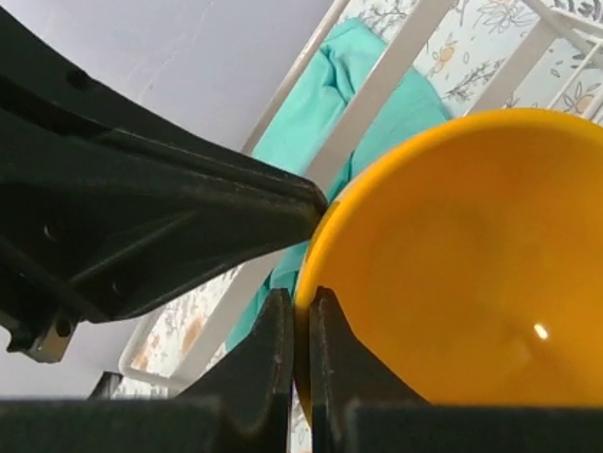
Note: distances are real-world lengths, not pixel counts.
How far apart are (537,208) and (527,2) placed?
0.120m

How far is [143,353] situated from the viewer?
723 millimetres

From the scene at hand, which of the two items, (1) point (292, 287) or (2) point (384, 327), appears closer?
(2) point (384, 327)

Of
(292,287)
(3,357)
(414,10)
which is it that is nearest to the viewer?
(414,10)

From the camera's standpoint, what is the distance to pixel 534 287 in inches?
6.68

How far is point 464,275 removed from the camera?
0.566ft

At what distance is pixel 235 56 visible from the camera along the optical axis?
62.8cm

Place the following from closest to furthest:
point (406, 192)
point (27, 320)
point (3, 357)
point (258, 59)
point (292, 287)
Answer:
1. point (406, 192)
2. point (27, 320)
3. point (292, 287)
4. point (258, 59)
5. point (3, 357)

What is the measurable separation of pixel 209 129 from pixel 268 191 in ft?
1.719

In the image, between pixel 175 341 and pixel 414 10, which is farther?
pixel 175 341

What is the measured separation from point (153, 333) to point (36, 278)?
1.870 feet

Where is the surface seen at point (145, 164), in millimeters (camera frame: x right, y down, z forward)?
(-43, -17, 155)

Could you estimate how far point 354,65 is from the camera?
18.71 inches

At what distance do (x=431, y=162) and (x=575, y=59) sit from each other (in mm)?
196

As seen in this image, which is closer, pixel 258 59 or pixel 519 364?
pixel 519 364

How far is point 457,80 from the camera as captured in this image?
0.373 metres

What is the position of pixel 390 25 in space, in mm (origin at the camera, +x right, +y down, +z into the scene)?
(77, -174, 484)

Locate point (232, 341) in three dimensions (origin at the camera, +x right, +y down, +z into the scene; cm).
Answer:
(-4.9, 8.2, 40.3)

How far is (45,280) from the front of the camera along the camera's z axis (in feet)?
0.560

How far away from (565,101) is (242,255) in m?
0.206

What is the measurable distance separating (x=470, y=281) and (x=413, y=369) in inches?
1.26

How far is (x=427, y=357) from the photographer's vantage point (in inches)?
6.75

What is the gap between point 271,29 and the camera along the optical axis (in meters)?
0.621
